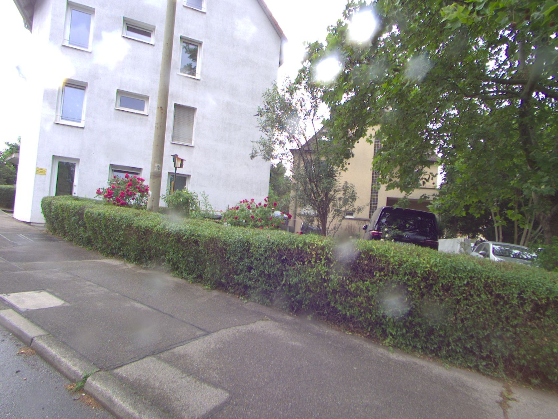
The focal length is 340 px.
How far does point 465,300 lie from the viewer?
343cm

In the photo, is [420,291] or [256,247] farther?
[256,247]

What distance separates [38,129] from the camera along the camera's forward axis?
1238 cm

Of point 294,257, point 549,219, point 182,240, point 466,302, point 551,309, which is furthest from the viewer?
point 549,219

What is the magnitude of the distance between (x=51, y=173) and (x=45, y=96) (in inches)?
103

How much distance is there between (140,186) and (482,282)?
865 cm

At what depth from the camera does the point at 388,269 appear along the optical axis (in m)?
3.90

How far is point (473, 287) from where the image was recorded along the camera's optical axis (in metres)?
3.39

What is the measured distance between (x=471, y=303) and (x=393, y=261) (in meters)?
0.83

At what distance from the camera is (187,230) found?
5962 millimetres

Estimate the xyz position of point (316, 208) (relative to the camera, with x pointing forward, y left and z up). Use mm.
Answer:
(7310, -798, 9)

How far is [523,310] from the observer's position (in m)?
3.32

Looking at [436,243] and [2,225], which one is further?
[2,225]

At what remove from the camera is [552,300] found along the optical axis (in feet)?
10.3

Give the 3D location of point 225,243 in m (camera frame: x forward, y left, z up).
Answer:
(5.40, 0.85, -0.52)

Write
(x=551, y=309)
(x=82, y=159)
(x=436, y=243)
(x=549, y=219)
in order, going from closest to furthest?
(x=551, y=309)
(x=549, y=219)
(x=436, y=243)
(x=82, y=159)

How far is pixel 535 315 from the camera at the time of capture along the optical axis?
3160 mm

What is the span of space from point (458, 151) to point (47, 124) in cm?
1310

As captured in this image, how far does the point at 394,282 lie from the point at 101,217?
6515 mm

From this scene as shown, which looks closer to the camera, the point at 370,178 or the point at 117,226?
the point at 117,226

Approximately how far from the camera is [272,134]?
265 inches

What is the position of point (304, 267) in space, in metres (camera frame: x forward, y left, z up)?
(4.88, -0.37, -0.80)

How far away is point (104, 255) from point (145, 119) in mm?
7382
